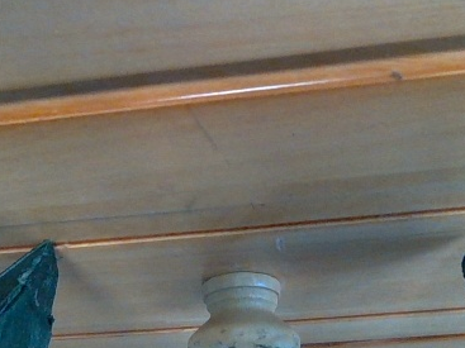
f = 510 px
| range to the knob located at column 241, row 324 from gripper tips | 0.7 inches. |
